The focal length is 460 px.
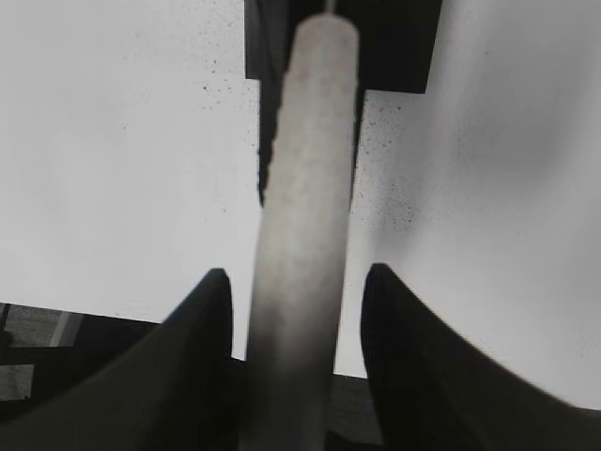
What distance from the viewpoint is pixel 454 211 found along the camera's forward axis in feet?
0.748

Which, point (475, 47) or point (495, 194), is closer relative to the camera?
point (475, 47)

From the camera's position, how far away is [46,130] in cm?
23.2

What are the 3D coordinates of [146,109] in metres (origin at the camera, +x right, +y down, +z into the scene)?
(-0.074, -0.047, 0.220)

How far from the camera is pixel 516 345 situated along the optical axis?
26.8 centimetres

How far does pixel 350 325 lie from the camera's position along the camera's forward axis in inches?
10.82

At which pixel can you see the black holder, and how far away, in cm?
(394,48), 18.9 cm

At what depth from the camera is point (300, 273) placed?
79 millimetres

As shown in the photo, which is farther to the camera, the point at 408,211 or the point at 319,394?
the point at 408,211

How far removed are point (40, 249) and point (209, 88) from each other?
0.150 m

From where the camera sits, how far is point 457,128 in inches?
8.14

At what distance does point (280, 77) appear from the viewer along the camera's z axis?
0.240ft

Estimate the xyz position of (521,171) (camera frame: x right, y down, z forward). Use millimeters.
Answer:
(101, -17, 213)

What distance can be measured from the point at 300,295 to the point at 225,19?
15.2 centimetres

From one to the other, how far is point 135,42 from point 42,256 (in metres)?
0.148

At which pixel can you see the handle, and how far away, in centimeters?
(306,188), 7.4 centimeters

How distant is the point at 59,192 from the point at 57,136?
3.3cm

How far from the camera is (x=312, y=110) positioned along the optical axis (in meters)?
0.071
